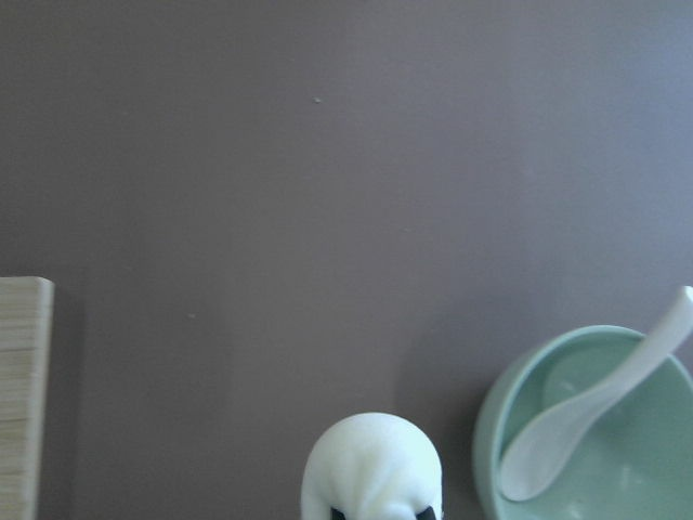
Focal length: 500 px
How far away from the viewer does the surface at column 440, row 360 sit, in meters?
approx. 0.298 meters
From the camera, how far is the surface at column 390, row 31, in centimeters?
approx. 32.6 centimeters
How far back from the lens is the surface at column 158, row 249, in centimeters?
approx. 26.5 centimeters
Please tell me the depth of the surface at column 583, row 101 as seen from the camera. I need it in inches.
approx. 14.3 inches
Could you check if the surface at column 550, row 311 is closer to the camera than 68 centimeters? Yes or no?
yes
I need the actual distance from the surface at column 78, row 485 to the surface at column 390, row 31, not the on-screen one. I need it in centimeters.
approx. 31.1 centimeters
